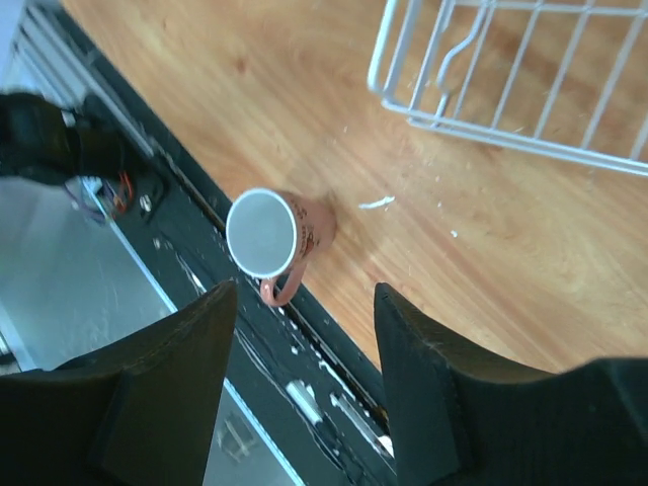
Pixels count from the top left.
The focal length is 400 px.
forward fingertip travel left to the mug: 14.6 cm
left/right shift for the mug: Left by 3.2 cm
